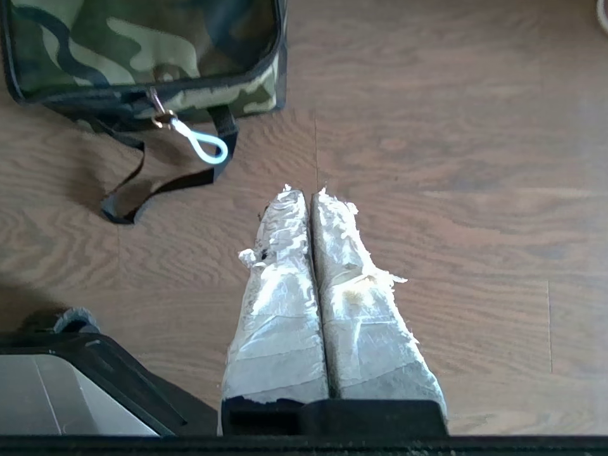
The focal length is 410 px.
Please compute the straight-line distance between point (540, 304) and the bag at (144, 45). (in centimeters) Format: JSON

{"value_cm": 60.9}

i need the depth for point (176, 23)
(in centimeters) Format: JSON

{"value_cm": 43.4}

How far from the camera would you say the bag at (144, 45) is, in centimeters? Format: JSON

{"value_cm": 43.1}

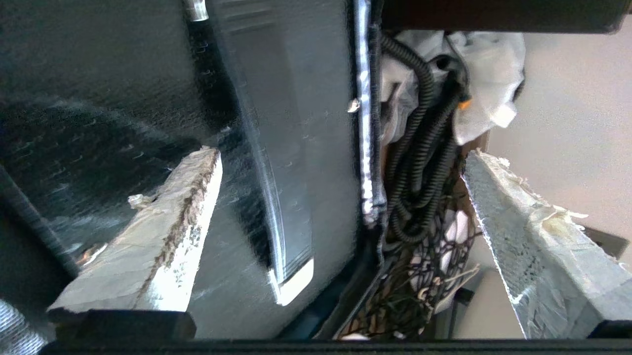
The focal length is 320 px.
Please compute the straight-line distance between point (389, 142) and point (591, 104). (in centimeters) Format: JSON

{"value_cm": 44.7}

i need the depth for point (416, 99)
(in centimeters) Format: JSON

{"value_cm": 45.0}

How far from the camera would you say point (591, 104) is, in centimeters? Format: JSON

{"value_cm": 61.2}

